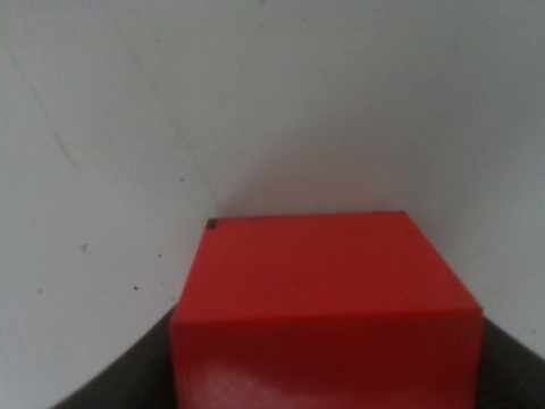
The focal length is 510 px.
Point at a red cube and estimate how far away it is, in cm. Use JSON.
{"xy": [326, 322], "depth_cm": 8.9}
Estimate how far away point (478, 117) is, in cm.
13.1
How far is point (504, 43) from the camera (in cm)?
12.7
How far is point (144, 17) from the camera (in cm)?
12.0
